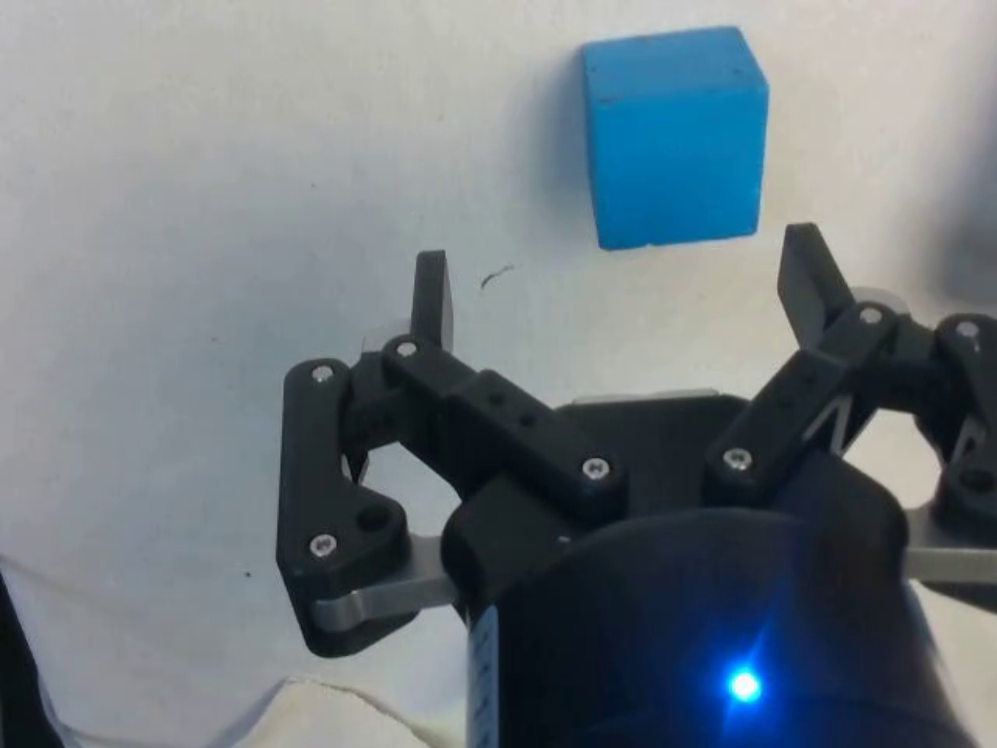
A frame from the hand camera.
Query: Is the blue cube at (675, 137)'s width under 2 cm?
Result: no
